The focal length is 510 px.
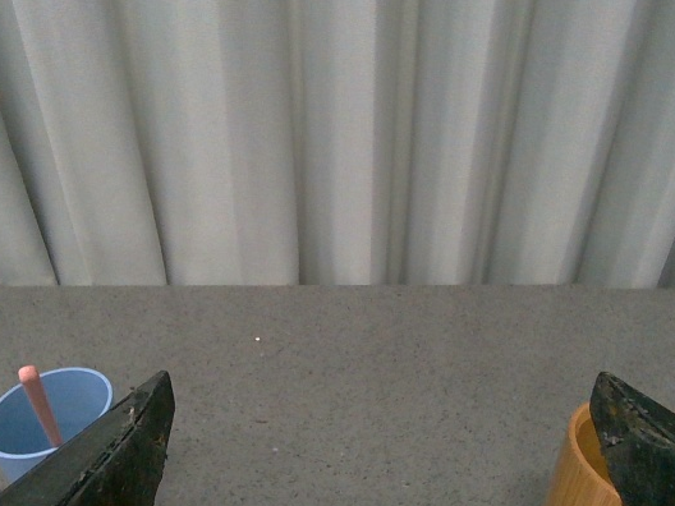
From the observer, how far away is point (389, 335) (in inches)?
22.39

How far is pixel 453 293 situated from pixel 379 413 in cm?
23.3

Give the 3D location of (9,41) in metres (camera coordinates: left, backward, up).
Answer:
(0.345, -0.534, 0.223)

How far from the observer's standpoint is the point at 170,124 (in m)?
0.58

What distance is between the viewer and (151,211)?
2.039 ft

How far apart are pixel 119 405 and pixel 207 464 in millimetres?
367

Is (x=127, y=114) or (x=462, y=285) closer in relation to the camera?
(x=127, y=114)

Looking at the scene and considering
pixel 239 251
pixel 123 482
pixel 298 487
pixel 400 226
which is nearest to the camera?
pixel 123 482

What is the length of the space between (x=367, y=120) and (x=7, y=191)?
424 millimetres

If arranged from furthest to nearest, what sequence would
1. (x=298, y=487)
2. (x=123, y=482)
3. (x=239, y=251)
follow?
1. (x=239, y=251)
2. (x=298, y=487)
3. (x=123, y=482)

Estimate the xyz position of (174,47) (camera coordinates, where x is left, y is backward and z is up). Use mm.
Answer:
(170, -533, 214)

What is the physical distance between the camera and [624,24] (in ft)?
1.70

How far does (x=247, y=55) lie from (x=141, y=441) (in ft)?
1.65

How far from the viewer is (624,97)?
0.59 m

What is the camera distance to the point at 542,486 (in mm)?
397

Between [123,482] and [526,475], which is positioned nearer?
[123,482]

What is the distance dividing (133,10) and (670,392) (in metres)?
0.67

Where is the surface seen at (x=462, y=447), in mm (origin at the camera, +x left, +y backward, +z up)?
(-107, -431, -167)

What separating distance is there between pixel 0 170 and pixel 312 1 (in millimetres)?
397

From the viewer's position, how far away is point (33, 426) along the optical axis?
34.6 centimetres

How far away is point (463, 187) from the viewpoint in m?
0.61

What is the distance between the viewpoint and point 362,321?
0.59 m

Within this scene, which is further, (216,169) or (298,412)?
(216,169)
